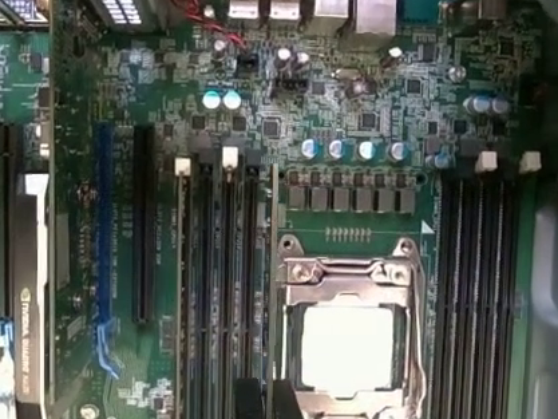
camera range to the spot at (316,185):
25.0 cm
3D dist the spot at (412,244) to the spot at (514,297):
5.5 cm
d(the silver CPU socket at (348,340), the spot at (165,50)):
15.9 cm
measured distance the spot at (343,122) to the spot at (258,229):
6.3 cm
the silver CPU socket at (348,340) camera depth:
24.8 cm
